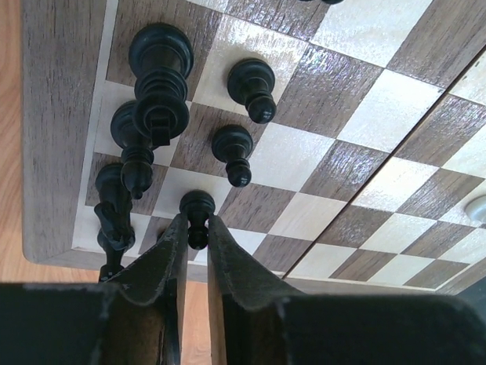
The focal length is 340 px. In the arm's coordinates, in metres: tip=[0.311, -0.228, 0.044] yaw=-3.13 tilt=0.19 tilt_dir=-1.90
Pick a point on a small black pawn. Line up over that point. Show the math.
Small black pawn: pixel (233, 140)
Where the gripper would land: (197, 207)
Error right in the picture ≈ 0.012 m
Error up in the picture ≈ 0.041 m
Picture right, in the arm's axes = (cos(yaw), sin(yaw)) = (cos(-3.13), sin(-3.13)) = (-1.000, -0.012)
Picture up, in the arm's axes = (-sin(yaw), cos(yaw)) = (0.012, -1.000)
Move = error right × picture right + error up × picture up = 0.012 × (-1.000, -0.012) + 0.041 × (0.012, -1.000) = (-0.012, -0.041) m
Goal = tip + move = (0.311, -0.228) + (-0.012, -0.041) = (0.299, -0.269) m
Length of the move = √((-0.012)² + (-0.041)²) = 0.043 m
Lined up already (within 0.02 m)? 0.043 ≥ 0.02, so no
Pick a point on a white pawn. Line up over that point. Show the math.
White pawn: pixel (484, 207)
Where the gripper would land: (197, 207)
Error right in the picture ≈ 0.142 m
Error up in the picture ≈ -0.005 m
Picture right, in the arm's axes = (cos(yaw), sin(yaw)) = (cos(-3.13), sin(-3.13)) = (-1.000, -0.012)
Picture up, in the arm's axes = (-sin(yaw), cos(yaw)) = (0.012, -1.000)
Move = error right × picture right + error up × picture up = 0.142 × (-1.000, -0.012) + (-0.005) × (0.012, -1.000) = (-0.142, 0.003) m
Goal = tip + move = (0.311, -0.228) + (-0.142, 0.003) = (0.169, -0.225) m
Length of the move = √((-0.142)² + 0.003²) = 0.142 m
Lined up already (within 0.02 m)? 0.142 ≥ 0.02, so no
